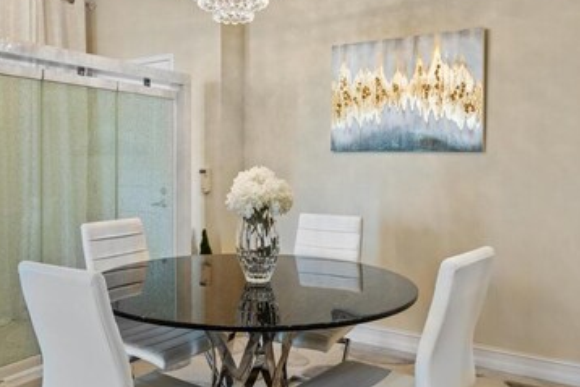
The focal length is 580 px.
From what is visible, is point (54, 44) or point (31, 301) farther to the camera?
point (54, 44)

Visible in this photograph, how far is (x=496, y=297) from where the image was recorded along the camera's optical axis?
3.62m

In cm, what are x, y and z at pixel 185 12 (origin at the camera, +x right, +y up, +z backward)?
(-85, 147, -452)

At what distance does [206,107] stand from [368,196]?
143 cm

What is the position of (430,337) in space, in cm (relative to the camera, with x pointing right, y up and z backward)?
(42, -43, -182)

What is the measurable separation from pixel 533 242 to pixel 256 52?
232 centimetres

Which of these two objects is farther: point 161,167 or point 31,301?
point 161,167

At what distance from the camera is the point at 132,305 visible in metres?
2.06

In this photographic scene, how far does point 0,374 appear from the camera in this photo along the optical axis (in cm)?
285

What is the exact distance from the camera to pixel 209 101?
439 centimetres

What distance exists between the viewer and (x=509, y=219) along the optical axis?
3553 mm

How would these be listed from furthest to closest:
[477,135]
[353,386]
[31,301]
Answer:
[477,135]
[353,386]
[31,301]

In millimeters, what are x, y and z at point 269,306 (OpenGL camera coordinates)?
(-77, -399, -2067)

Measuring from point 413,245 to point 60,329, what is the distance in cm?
264

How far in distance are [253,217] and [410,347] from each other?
203 centimetres

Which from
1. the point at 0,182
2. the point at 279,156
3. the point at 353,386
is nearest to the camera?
the point at 353,386

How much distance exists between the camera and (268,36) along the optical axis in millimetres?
4346

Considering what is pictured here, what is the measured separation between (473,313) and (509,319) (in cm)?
169

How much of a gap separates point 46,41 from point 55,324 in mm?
3600

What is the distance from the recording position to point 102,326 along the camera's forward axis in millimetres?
1537

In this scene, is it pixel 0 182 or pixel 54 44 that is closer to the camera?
pixel 0 182

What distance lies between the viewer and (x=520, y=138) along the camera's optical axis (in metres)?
3.50

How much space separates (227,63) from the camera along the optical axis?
14.3 feet
